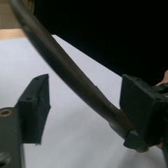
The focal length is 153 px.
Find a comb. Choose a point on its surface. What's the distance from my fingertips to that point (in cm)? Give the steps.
Where the fingertips would meet: at (83, 86), depth ≈ 11.2 cm
Comb: at (69, 70), depth ≈ 8.5 cm
Ahead = object depth − fingertip depth = 8.5 − 11.2 = -2.7 cm
Right of the fingertips ≈ -1.0 cm
Down from the fingertips ≈ -1.0 cm
Straight-line distance = √(ahead² + right² + down²) = √((-2.7)² + (-1.0)² + (-1.0)²) = 3.0 cm
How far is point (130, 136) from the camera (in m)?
0.14
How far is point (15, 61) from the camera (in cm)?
35.7
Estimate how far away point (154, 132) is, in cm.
7.8
